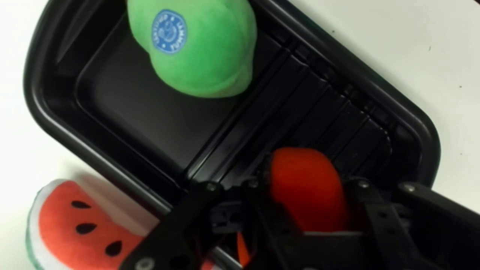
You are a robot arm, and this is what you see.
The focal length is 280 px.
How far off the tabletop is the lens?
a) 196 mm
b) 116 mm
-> a
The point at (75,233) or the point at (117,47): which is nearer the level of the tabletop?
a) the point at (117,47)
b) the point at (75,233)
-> a
